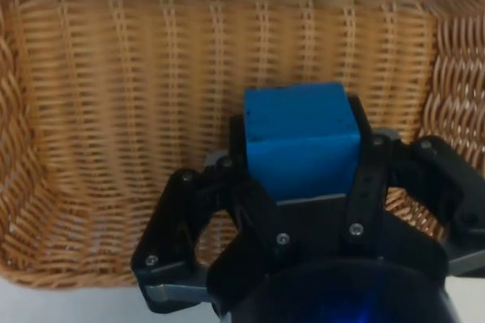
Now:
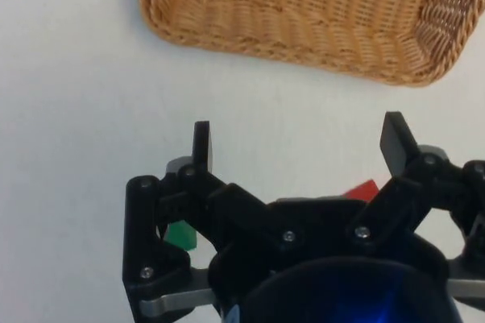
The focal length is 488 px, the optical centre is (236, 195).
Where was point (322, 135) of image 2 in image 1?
hidden
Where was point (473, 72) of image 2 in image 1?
out of view
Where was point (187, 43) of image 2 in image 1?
[62, 287]
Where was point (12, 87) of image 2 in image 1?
out of view
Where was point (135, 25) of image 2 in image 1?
hidden
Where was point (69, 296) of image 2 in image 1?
out of view
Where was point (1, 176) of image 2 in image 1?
out of view
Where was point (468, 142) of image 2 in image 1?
out of view
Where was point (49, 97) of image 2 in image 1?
out of view
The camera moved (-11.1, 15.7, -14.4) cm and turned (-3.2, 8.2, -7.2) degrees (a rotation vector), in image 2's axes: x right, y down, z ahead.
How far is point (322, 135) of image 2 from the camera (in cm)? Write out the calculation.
Match in image 1: hidden, so can't triangulate
Depth ≈ 57.4 cm
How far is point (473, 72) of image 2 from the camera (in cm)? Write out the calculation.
Match in image 1: out of view, so can't triangulate
Depth ≈ 54.7 cm
